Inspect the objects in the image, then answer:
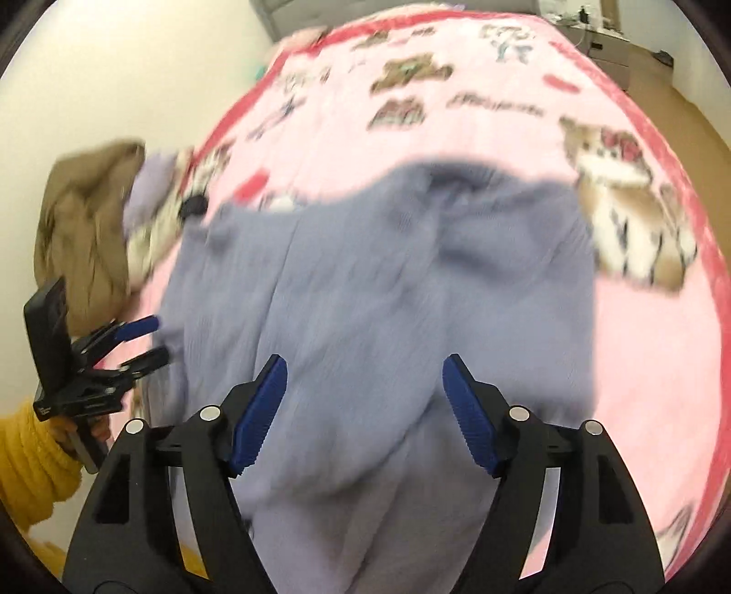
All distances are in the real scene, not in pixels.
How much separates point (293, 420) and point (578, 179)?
384 mm

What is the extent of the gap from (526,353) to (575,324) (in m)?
0.043

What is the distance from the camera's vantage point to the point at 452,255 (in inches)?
9.17

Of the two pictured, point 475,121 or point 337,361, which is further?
point 475,121

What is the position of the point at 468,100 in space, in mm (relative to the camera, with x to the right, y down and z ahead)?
(170, -305, 360)

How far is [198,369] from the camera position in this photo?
0.279 m

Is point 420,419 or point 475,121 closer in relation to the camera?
point 420,419

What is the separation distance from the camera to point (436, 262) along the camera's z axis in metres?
0.227

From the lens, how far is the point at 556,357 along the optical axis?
0.140 meters

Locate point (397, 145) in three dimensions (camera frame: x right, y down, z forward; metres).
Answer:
(0.049, -0.205, 0.366)

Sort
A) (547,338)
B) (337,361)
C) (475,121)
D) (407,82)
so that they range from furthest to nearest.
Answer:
(407,82)
(475,121)
(337,361)
(547,338)

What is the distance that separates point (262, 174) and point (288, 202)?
0.421ft

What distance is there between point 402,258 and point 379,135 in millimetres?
286

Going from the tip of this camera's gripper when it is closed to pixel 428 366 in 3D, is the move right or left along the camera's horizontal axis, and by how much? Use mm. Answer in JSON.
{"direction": "right", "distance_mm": 45}

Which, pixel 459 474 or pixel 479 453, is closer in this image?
pixel 479 453

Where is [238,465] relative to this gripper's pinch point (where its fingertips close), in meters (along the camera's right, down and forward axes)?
(-0.035, 0.012, -0.069)

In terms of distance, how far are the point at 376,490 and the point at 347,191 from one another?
337 mm

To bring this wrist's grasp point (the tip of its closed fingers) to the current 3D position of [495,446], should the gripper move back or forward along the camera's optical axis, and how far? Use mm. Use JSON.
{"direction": "back", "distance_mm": 67}

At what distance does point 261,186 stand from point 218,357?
309mm

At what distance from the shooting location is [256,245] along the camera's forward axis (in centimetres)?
29.2

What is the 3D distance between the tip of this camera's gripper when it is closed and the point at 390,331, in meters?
0.079

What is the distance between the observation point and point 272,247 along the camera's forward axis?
10.89 inches

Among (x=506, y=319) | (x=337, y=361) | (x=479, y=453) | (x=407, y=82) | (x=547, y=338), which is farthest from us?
(x=407, y=82)

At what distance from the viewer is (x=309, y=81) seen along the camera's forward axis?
2.285 feet

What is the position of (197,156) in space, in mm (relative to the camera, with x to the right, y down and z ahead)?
(-540, -427, 722)

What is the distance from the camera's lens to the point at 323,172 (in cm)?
39.9

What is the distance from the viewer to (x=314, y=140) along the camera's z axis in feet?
1.508
